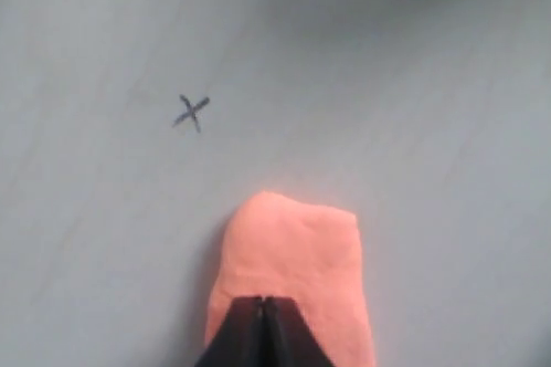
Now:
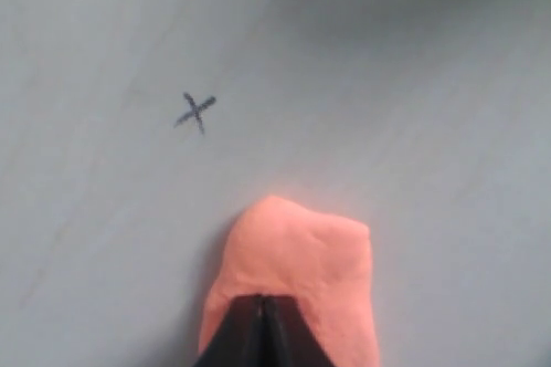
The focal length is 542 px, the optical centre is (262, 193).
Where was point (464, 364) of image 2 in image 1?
[459, 352]
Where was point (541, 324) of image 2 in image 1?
[532, 310]
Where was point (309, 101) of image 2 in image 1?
[294, 100]
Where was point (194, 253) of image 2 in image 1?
[195, 245]
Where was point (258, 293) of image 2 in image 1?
moved
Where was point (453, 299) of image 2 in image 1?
[443, 286]
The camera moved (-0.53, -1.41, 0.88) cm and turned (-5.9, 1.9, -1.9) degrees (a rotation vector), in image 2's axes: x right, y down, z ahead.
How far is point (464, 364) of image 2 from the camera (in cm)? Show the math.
Match in image 1: (459, 352)
Lens distortion: small
Without the rotation = (459, 352) rotated by (5.9, -1.9, 1.9) degrees = (430, 297)
Disparity in y = 297 - 364 = -67 px
Pixels from centre = 297 - 193 = 104 px
Depth = (focal length * move down - pixels from centre * move ahead) / disparity = (542 * (-1.41) - 104 * 0.88) / (-67) = (-764.22 - 91.52) / (-67) = -855.74 / (-67) = 12.8 cm
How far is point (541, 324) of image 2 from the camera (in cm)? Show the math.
Match in image 1: (532, 310)
Lens distortion: small
Without the rotation = (532, 310) rotated by (5.9, -1.9, 1.9) degrees = (503, 260)
Disparity in y = 260 - 324 = -64 px
Pixels from centre = 260 - 193 = 67 px
Depth = (focal length * move down - pixels from centre * move ahead) / disparity = (542 * (-1.41) - 67 * 0.88) / (-64) = (-764.22 - 58.96) / (-64) = -823.18 / (-64) = 12.9 cm
